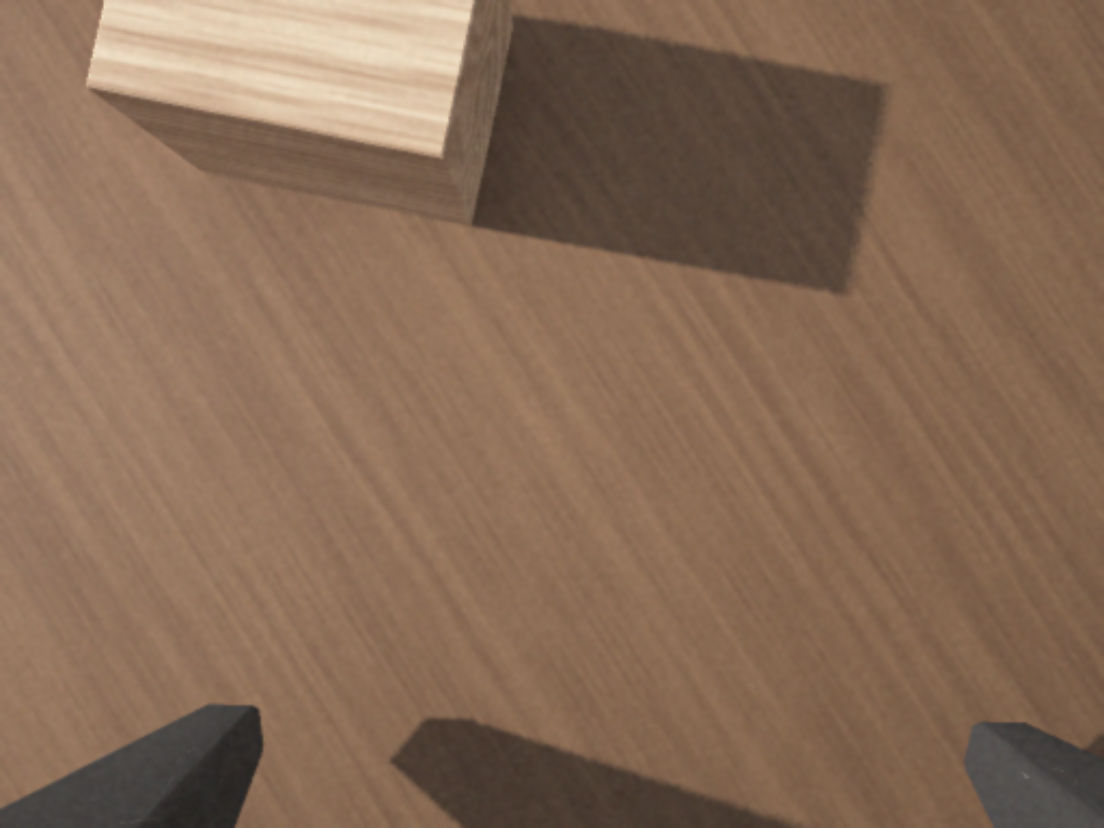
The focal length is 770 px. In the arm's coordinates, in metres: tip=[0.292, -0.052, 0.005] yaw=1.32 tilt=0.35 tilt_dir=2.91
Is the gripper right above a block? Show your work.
Block: at (315, 91)
Spot straight below the gripper: (609, 704)
Gap right in the image ≈ -0.038 m
Gap up in the image ≈ 0.082 m
Image right, in the arm's axes = (cos(yaw), sin(yaw)) = (cos(1.32), sin(1.32)) = (0.248, 0.969)
Image up, in the arm's axes = (-sin(yaw), cos(yaw)) = (-0.969, 0.248)
Move = gap right × image right + gap up × image up = -0.038 × (0.248, 0.969) + 0.082 × (-0.969, 0.248) = (-0.089, -0.016) m
Goal = tip + move = (0.292, -0.052) + (-0.089, -0.016) = (0.203, -0.068) m
Distance to move = √((-0.089)² + (-0.016)²) = 0.090 m
Lined up (within 0.02 m)? 0.090 ≥ 0.02, so no
